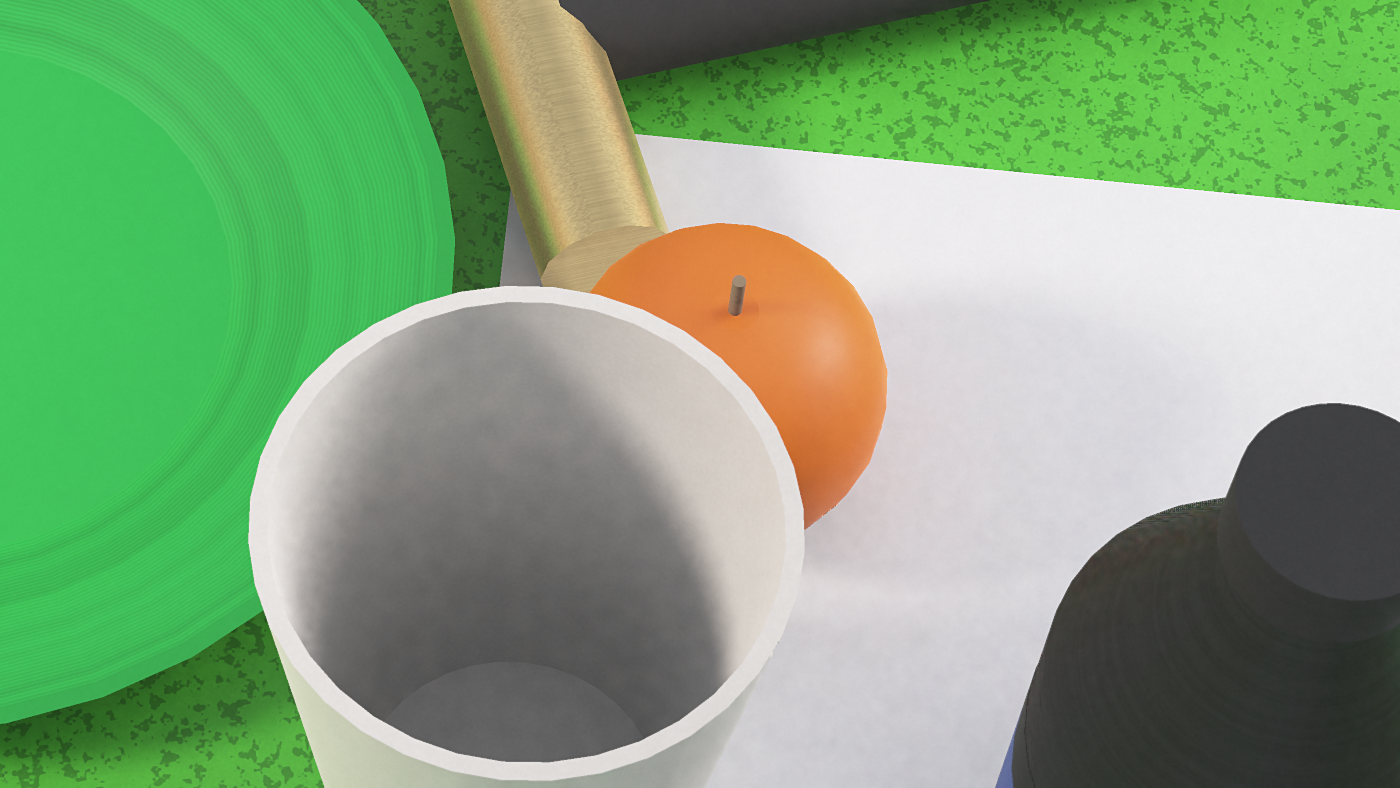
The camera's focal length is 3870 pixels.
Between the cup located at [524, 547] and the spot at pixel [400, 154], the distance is 10.5 cm.
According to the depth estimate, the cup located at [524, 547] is 68.3 cm from the camera.
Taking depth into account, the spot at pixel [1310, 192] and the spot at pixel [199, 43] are 22.6 cm apart.
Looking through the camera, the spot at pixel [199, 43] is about 77.1 cm away.
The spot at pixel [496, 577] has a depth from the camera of 69.1 cm.
